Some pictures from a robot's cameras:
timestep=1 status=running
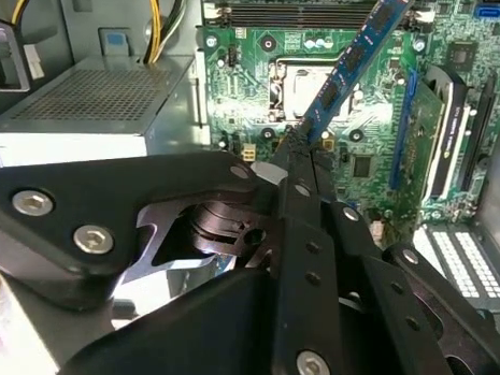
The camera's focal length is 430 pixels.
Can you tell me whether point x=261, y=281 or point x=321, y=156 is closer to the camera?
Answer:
Point x=261, y=281, it seems.
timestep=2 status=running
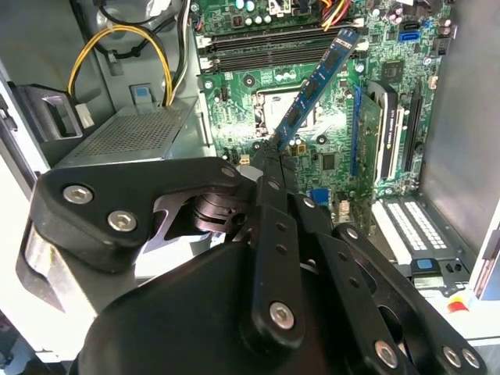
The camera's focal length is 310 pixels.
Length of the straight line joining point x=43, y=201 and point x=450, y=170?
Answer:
Estimated: 0.355 metres.
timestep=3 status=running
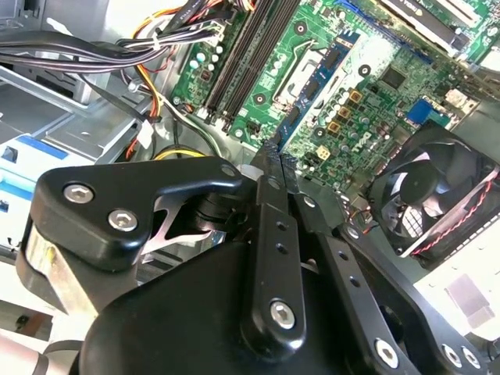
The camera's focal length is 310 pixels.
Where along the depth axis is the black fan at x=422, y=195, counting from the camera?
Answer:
Somewhere near 0.244 metres.
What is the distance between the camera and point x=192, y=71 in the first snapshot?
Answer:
Maybe 0.331 metres.
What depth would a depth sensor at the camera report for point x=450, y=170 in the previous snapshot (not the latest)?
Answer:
0.316 metres or so.
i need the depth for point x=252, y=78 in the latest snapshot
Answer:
0.300 metres, roughly.
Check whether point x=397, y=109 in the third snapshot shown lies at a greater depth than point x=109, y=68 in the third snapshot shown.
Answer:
yes
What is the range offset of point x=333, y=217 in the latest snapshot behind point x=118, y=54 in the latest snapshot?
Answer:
Close to 0.110 metres.
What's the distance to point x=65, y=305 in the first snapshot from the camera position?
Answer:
Maybe 0.073 metres.
